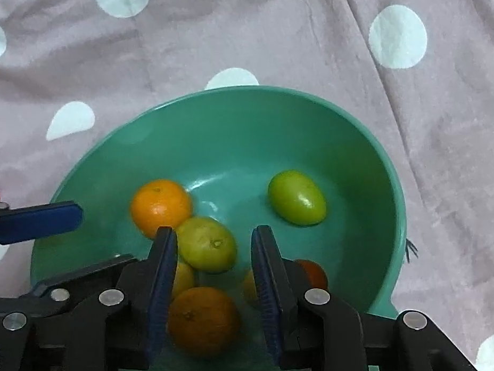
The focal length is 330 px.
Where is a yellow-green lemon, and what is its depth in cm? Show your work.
Location: (206, 244)
Opposite edges: (206, 217), (206, 273)
Span in pixels = 273 - 217 = 56 px
Real span: about 3.7 cm
Depth = focal length * real span / span in pixels = 330 * 3.7 / 56 = 21.8 cm
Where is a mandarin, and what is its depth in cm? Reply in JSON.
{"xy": [161, 207], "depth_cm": 22.6}
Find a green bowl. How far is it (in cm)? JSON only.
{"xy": [246, 96], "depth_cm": 22.7}
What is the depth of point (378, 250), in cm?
14.3
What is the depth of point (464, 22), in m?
0.238
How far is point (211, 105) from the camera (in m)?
0.236
